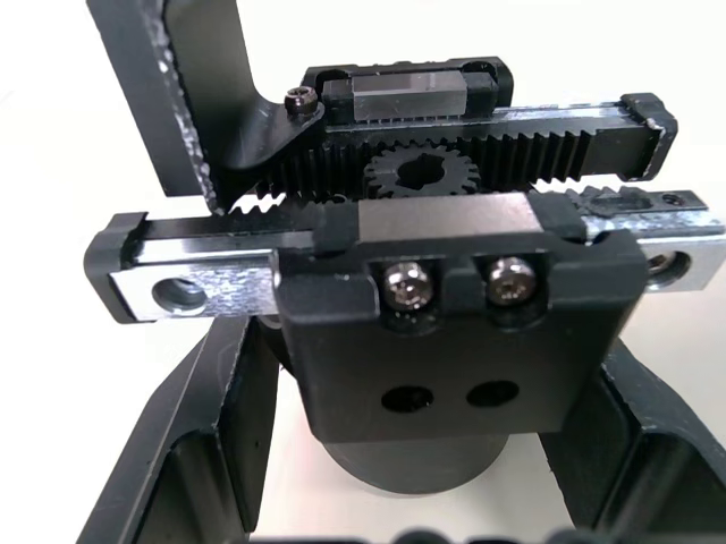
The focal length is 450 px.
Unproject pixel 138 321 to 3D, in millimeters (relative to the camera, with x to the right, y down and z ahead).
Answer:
(-31, 7, 63)

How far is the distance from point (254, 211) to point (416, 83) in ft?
0.108

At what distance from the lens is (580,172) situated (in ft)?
0.235

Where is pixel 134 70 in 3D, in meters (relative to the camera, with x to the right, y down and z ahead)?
(-0.026, -0.022, 0.050)

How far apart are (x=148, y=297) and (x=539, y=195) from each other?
55 millimetres

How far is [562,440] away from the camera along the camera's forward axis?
0.248ft

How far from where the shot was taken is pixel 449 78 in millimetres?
71

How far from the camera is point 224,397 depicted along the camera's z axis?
6.3 centimetres

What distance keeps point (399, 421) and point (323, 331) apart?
20mm

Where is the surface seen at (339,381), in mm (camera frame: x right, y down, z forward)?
(-3, 14, 57)

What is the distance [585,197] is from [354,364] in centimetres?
4.0

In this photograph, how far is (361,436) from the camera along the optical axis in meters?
0.065

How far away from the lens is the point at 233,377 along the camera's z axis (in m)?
0.066

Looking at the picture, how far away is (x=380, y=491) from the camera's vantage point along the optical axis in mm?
93

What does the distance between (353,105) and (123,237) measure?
0.128 ft

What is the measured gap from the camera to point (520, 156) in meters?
0.070

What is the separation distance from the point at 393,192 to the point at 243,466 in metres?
0.047

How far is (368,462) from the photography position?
8.5cm
